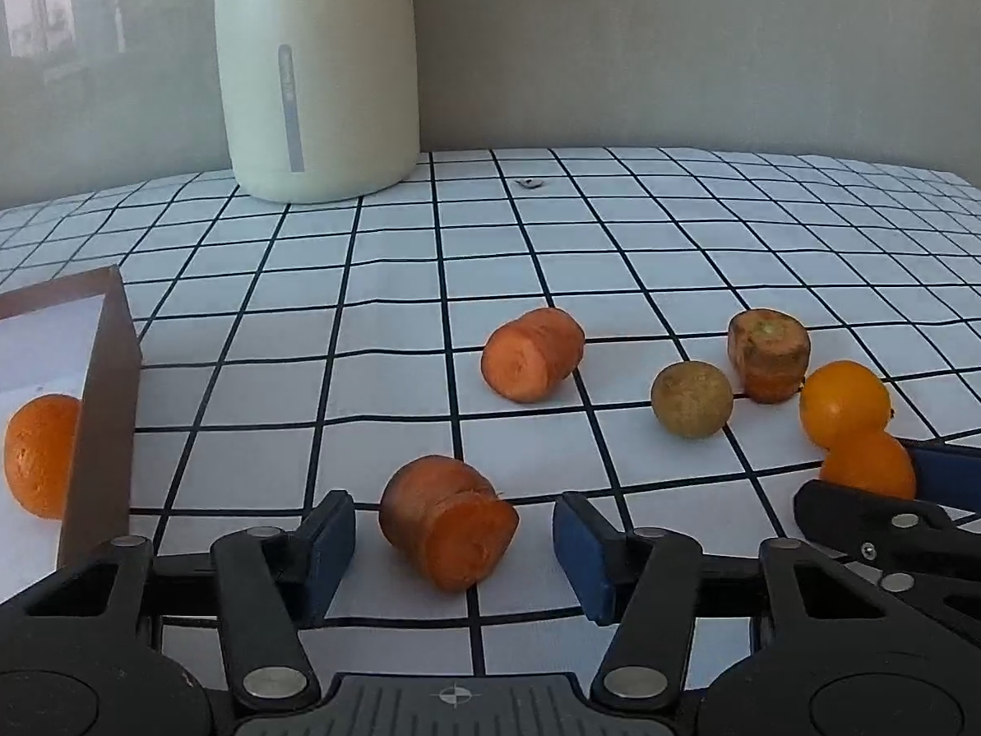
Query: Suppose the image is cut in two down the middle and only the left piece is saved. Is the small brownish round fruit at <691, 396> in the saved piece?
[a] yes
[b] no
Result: b
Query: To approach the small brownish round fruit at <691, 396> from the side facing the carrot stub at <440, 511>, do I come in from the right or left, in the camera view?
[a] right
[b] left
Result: b
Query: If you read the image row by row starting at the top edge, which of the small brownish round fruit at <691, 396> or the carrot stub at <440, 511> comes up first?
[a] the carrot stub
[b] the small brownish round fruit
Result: b
